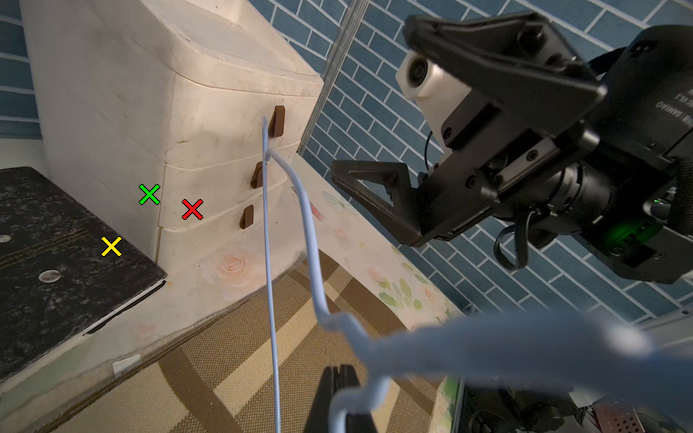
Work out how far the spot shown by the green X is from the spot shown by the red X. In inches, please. about 1.6 inches
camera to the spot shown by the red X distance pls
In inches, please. about 11.0 inches
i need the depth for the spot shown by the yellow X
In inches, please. about 11.2 inches
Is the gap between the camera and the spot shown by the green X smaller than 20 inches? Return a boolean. true
